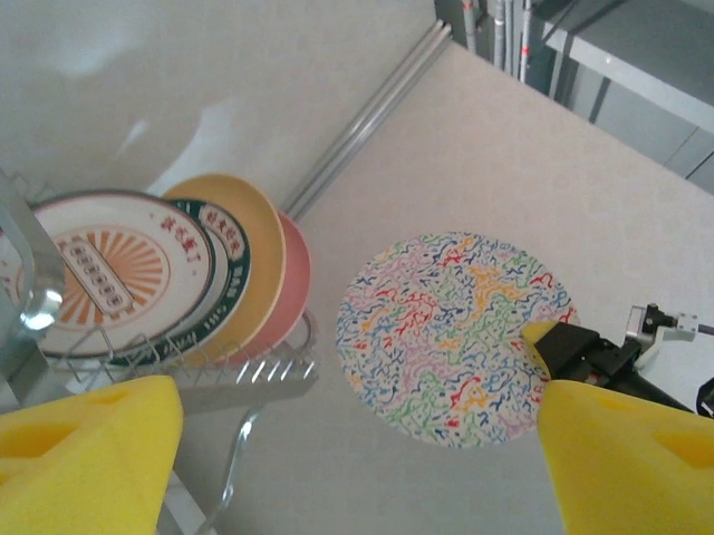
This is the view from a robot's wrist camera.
After spinning the image half a turn, is the rack at (223, 373) on the left-hand side?

No.

In a right-to-left scan of the image, is the rack at (223, 373) met after or before the midpoint?

After.

